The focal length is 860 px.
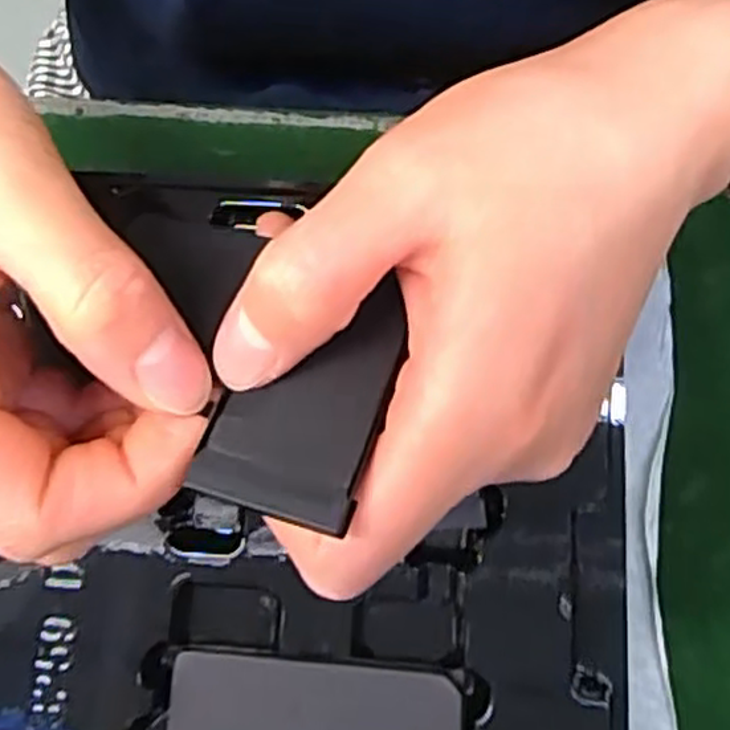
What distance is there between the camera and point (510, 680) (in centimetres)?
24.1

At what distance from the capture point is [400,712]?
0.813 feet

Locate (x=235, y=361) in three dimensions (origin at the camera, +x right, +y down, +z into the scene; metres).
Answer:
(-0.026, -0.002, 0.172)

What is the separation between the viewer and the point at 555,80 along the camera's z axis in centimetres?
16.7

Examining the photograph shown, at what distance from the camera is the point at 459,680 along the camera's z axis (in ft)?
0.808

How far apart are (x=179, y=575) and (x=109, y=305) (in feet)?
0.352

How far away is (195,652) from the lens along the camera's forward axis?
0.824 feet

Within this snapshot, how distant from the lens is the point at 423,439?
0.518ft

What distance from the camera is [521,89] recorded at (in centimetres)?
16.6

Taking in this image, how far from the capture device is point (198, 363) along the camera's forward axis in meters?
0.175

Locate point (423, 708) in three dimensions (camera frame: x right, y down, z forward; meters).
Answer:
(0.015, 0.085, 0.247)

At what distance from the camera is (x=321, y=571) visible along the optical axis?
0.169m

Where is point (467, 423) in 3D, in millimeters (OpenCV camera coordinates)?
(18, 9, 156)
